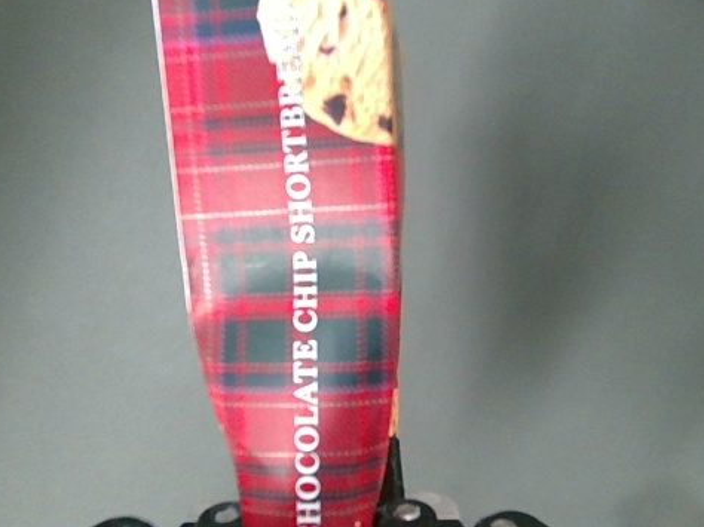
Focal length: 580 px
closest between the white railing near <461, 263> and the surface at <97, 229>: white railing not visible
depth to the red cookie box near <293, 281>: 10.0 centimetres
